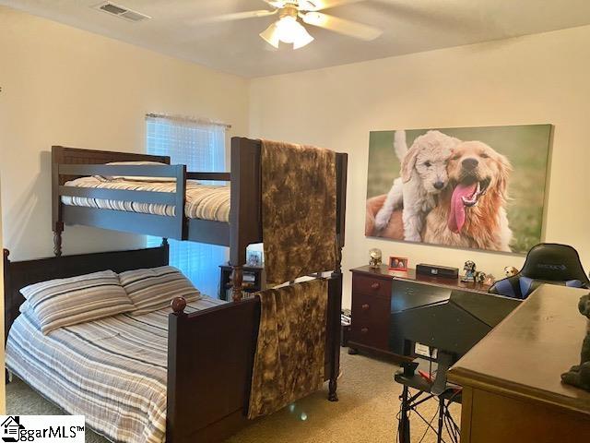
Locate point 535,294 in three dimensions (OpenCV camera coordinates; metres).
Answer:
(0.71, 0.22, 1.32)

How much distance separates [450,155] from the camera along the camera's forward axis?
3582 millimetres

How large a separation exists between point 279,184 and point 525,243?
205 centimetres

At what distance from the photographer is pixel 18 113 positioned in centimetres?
309

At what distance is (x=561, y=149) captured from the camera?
3.15 m

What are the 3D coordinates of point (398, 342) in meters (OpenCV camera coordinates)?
(0.83, 0.96, 3.54)

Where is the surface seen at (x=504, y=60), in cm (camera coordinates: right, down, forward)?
(156, -120, 332)

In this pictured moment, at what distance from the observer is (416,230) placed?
3787mm

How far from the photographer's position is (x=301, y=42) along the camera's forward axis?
8.71 ft

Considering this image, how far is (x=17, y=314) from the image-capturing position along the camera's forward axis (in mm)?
3154

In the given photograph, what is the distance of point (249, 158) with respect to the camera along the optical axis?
7.13ft

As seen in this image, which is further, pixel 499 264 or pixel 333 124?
pixel 333 124

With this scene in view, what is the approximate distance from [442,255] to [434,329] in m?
2.31

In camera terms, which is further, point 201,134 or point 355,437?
point 201,134

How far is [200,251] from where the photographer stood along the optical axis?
174 inches

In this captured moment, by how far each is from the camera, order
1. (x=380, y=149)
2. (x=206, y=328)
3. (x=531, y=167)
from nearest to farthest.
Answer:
1. (x=206, y=328)
2. (x=531, y=167)
3. (x=380, y=149)

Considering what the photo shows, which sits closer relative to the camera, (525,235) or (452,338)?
(452,338)

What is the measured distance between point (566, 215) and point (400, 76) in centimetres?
172

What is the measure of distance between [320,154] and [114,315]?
6.07ft

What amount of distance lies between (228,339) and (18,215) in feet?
6.48

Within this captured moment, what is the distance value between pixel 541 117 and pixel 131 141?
3.22 metres

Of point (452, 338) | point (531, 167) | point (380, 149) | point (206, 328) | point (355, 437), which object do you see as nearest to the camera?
point (452, 338)

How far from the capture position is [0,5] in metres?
2.94
